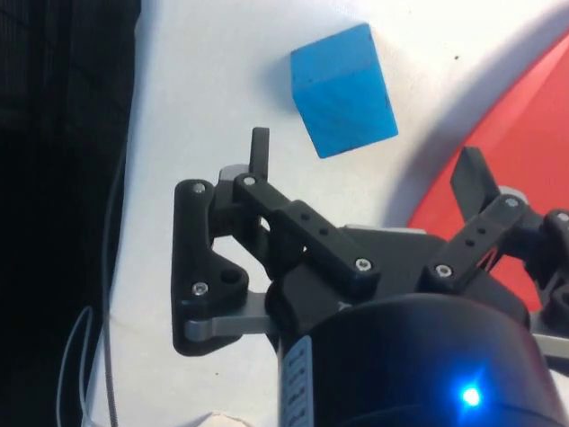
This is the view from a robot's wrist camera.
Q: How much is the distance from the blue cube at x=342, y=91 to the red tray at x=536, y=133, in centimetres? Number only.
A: 16
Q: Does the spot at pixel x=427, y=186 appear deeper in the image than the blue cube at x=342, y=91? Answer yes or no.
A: yes
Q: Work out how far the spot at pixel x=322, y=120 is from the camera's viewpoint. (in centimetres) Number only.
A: 31
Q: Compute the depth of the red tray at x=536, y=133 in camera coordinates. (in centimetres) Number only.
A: 38
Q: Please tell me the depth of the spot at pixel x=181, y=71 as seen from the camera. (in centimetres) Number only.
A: 35
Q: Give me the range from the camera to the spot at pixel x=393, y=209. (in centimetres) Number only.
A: 43
